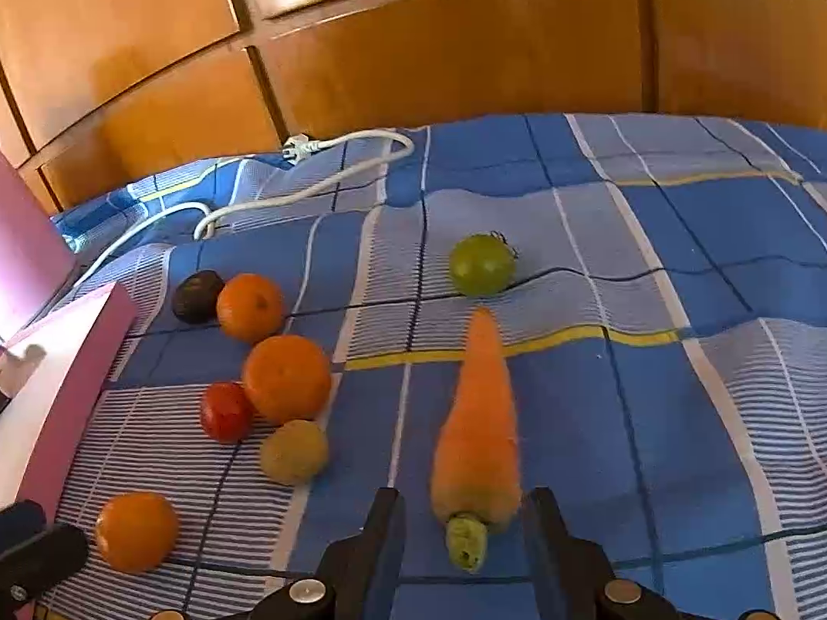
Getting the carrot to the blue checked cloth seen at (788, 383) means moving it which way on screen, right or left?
Right.

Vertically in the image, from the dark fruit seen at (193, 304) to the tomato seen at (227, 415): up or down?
Down.

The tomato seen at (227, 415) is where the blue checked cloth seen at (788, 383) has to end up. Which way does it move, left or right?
Left.

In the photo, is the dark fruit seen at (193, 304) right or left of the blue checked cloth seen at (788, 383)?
Left.

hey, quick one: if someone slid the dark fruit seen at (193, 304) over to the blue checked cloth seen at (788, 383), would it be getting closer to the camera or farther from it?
Closer.

